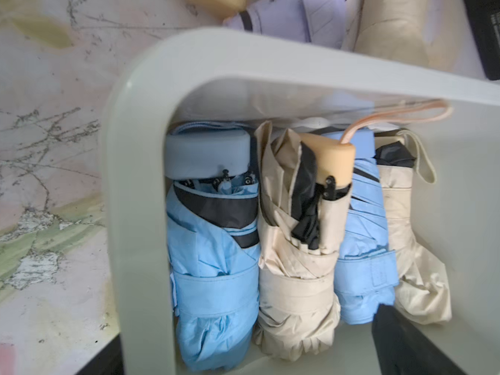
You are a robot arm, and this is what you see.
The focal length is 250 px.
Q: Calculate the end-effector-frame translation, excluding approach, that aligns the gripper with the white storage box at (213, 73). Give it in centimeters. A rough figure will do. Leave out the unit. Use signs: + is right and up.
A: -1, 8
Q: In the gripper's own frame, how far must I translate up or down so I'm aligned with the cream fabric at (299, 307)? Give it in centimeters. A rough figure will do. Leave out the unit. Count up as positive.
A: -6
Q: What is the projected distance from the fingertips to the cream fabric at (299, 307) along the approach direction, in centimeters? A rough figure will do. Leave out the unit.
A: 5
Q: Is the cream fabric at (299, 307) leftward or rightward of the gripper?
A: right
